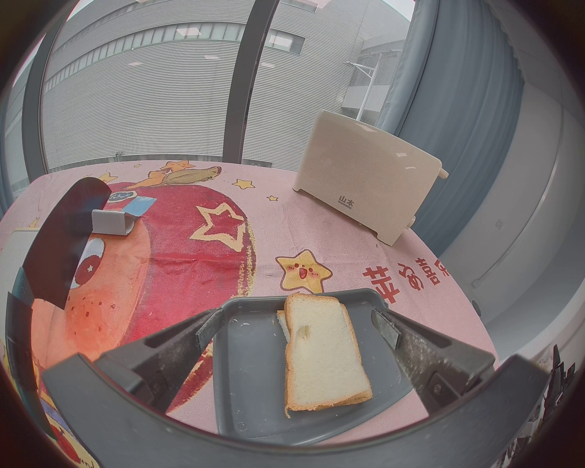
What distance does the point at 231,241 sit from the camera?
174 millimetres

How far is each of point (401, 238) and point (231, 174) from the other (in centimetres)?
37.9

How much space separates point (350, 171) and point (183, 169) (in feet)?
1.064

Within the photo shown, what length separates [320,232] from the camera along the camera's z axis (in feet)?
0.764

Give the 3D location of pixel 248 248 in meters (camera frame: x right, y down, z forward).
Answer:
(-0.048, 0.017, 0.173)

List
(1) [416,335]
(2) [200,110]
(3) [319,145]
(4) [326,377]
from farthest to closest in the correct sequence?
(2) [200,110] > (3) [319,145] > (4) [326,377] > (1) [416,335]

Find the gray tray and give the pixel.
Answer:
[249,372]

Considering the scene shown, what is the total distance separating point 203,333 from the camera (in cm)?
7.1

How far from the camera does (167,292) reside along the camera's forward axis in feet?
0.357

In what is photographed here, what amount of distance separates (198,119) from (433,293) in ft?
2.938

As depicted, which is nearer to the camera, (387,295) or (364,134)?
(387,295)

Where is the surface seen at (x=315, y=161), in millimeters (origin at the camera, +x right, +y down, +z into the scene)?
(40, -127, 266)

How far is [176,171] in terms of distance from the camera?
27.0 centimetres

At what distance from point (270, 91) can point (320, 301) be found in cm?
74.8

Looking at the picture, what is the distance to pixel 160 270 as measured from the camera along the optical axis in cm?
12.1

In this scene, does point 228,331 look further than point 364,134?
No

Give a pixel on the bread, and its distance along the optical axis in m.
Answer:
(324, 353), 0.096 m

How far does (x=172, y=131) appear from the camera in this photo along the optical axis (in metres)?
0.517

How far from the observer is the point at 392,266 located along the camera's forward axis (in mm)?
214
